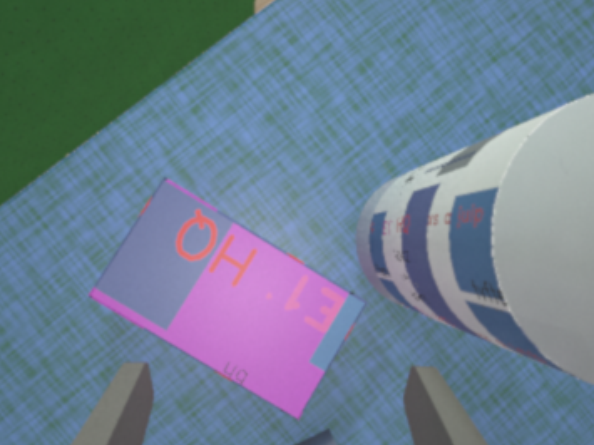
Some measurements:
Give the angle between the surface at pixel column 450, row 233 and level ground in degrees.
90

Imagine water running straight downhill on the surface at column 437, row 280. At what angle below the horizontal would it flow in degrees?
90

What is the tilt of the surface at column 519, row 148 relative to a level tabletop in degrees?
89

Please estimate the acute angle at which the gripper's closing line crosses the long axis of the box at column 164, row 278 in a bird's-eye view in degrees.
31

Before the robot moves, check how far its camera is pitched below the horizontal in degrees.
82

